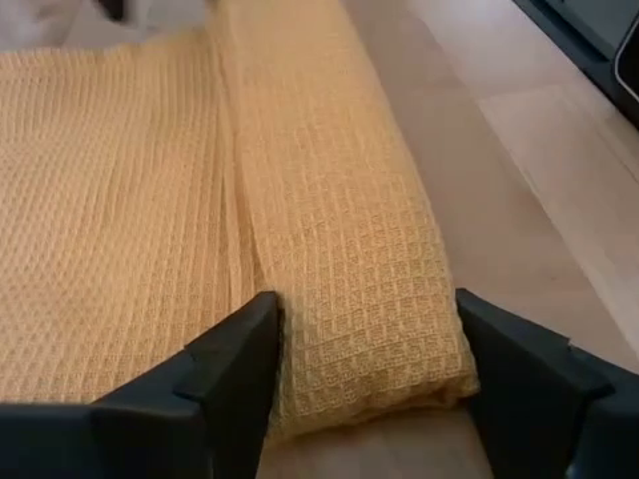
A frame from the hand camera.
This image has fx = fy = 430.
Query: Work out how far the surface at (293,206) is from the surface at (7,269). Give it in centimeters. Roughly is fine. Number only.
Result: 10
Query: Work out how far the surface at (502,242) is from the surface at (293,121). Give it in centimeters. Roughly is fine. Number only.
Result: 7
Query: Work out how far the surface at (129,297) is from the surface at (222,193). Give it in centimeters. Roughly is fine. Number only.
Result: 4
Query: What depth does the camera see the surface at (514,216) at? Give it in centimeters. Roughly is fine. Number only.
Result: 12
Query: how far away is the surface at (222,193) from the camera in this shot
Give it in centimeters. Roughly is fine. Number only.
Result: 14
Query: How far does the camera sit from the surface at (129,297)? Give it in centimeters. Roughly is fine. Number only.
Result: 12
